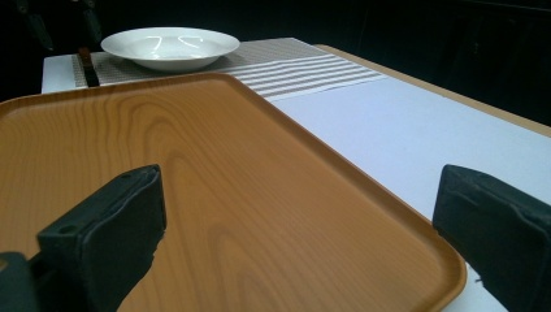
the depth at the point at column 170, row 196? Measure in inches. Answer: about 8.2 inches
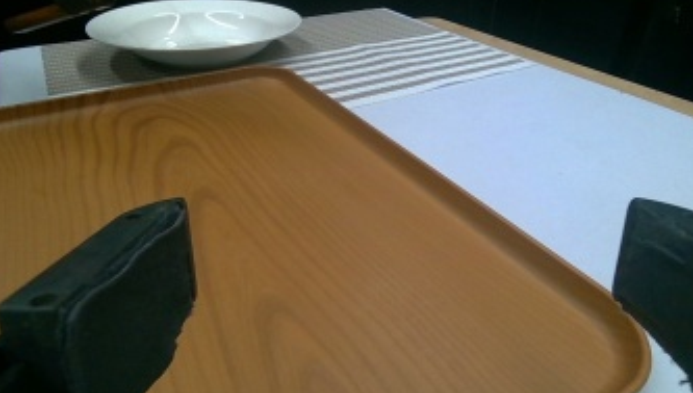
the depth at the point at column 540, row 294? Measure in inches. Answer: about 8.0 inches
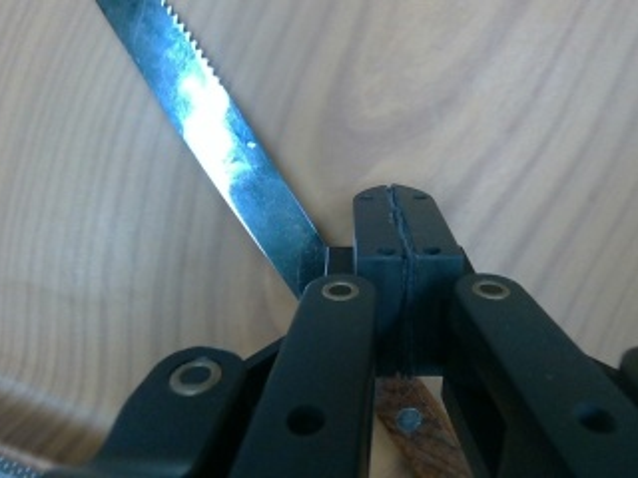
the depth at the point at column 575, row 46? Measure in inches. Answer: about 4.1 inches
